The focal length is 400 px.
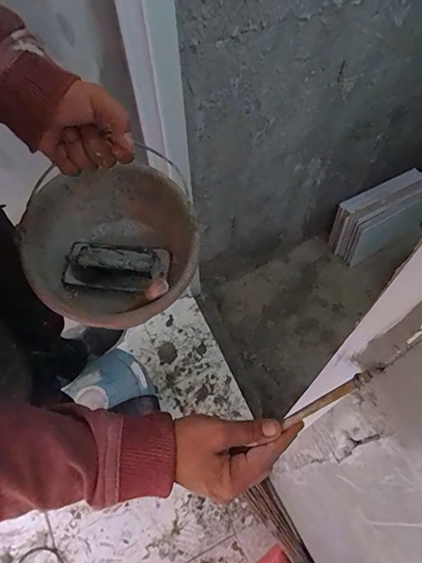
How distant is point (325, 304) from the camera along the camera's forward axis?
1677 millimetres

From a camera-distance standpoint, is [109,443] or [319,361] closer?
[109,443]

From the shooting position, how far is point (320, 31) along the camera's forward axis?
89.7 centimetres

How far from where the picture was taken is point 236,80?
0.90 m

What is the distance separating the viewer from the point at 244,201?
1.29 meters

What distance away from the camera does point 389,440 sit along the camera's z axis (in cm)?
34.6

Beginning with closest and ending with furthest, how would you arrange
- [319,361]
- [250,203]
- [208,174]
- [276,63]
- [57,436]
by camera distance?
[57,436] → [276,63] → [208,174] → [250,203] → [319,361]

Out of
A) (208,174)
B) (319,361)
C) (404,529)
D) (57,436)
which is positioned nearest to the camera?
(57,436)

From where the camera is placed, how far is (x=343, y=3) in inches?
34.12

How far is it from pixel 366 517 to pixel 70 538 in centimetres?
106.2

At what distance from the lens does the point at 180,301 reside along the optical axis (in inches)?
60.95

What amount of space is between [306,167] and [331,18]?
0.47 meters

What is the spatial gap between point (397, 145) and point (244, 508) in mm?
1358

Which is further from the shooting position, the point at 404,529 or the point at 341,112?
the point at 341,112

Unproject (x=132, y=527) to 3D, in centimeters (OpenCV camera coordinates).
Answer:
(-23.5, 74.4, 121.3)

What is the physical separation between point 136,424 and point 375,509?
12.17 inches

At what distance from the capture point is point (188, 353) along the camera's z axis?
1.47m

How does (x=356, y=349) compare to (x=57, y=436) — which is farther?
(x=356, y=349)

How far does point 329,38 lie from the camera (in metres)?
0.92

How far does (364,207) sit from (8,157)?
1310 millimetres

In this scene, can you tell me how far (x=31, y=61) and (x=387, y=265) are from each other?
5.284 ft

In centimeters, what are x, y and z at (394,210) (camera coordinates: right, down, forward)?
(76.2, -29.4, 164.8)

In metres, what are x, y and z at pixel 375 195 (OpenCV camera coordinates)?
(0.666, -0.346, 1.609)
